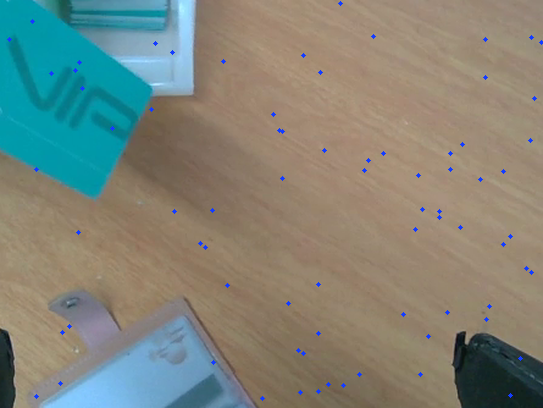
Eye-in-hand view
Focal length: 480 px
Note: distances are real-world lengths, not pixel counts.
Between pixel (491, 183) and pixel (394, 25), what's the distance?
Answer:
About 0.188m
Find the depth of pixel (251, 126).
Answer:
About 0.385m
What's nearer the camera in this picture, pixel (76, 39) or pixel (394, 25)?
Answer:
Pixel (76, 39)
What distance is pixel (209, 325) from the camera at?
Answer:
About 0.298m
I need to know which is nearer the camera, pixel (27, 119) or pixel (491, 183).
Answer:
Pixel (27, 119)
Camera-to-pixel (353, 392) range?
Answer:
About 0.292m
